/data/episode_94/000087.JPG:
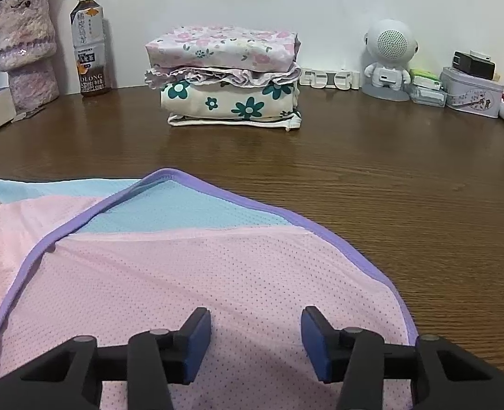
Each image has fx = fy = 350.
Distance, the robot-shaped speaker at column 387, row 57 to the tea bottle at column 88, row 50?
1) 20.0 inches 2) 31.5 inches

1

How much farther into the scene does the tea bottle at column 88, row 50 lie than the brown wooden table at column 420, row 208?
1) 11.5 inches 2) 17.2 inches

1

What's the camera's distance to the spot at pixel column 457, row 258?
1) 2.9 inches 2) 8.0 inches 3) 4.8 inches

2

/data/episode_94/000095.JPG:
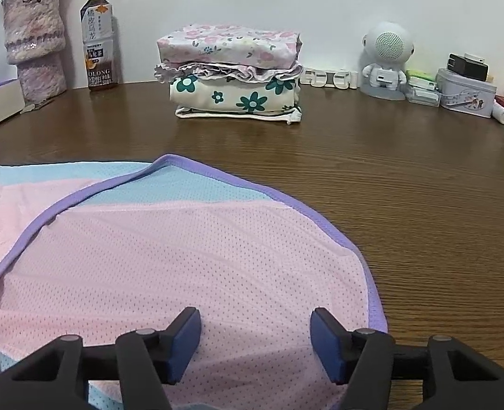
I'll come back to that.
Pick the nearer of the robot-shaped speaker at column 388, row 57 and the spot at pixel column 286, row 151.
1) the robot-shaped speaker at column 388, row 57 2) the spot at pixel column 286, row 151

2

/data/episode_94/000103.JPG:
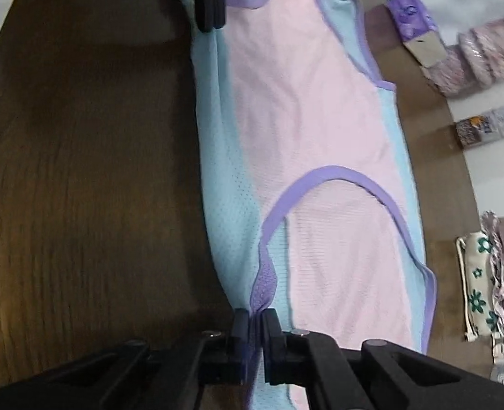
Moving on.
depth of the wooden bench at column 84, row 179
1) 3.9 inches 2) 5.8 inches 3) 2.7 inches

2

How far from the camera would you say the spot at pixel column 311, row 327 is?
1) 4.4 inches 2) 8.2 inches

2

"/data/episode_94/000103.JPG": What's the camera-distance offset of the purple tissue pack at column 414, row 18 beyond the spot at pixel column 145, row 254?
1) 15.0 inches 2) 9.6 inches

1

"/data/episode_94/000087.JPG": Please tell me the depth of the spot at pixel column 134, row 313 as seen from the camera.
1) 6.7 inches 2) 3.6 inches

1

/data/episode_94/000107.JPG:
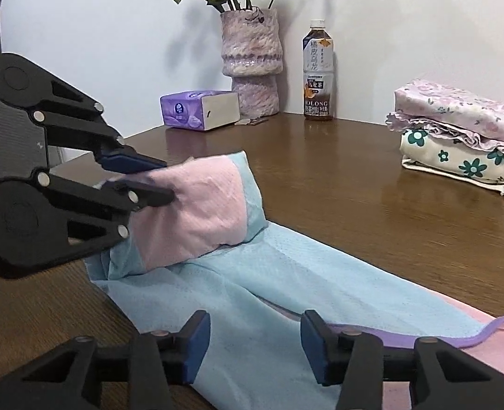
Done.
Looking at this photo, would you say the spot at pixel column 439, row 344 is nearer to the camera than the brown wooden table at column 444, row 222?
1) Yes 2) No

1

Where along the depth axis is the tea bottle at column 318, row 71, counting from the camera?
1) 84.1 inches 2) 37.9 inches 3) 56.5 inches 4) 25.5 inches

4

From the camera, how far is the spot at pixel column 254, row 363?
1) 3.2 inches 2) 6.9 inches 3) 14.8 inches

2

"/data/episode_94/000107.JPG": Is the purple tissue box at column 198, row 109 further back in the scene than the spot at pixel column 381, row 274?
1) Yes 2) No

1

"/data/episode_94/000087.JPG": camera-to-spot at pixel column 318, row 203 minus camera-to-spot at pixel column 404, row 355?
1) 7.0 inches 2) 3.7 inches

1

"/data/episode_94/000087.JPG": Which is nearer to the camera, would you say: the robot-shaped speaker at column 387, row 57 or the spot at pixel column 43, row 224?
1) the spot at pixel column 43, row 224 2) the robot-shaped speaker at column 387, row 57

1

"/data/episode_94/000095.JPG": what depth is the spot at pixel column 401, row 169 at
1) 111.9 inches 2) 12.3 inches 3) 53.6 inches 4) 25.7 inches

2

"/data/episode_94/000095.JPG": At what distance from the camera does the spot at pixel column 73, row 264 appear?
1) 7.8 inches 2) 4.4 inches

1

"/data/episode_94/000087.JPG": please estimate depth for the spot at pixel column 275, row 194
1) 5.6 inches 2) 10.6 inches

2

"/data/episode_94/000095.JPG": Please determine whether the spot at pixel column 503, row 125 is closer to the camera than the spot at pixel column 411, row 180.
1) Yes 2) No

2

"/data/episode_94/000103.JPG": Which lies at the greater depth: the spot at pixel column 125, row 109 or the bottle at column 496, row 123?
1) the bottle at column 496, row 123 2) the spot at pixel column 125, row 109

1

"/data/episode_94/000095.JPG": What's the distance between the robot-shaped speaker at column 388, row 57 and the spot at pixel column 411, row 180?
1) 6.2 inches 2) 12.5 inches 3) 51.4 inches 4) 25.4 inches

2

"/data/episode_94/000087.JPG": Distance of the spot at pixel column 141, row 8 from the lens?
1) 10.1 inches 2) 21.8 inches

2

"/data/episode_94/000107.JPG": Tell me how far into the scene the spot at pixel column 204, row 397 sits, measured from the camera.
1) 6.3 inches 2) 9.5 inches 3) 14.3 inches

1

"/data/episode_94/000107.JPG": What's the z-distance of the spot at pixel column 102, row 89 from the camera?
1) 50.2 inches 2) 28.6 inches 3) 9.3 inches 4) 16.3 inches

1

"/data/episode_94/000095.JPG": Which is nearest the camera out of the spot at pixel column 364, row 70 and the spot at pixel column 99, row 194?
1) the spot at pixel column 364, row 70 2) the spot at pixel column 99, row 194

2

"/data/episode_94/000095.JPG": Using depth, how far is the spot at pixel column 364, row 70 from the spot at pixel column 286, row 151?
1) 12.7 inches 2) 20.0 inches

1

